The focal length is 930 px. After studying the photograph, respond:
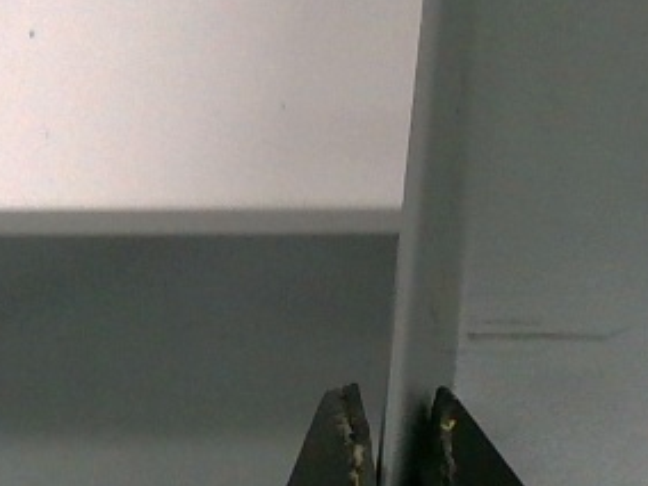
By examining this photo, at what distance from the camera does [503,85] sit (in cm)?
12.6

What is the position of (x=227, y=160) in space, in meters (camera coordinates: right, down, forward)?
(-0.029, -0.025, 0.275)

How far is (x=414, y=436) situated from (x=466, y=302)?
0.026m

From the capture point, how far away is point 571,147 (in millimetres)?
123

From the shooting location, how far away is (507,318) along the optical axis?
115 mm

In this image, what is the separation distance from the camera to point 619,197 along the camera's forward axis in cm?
12.1

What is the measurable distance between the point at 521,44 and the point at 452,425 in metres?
0.061

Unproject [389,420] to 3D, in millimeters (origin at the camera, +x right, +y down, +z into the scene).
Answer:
(6, 18, 94)

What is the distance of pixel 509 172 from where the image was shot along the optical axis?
0.122 m

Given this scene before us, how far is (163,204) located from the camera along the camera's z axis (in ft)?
0.884

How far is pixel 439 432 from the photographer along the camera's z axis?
0.289 feet

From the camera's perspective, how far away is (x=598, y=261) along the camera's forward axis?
0.118 metres

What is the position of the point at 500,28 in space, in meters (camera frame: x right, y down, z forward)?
(0.024, -0.030, 0.128)

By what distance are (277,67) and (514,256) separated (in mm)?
176

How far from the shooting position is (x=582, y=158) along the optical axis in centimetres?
12.3

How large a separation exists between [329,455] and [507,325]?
38 millimetres
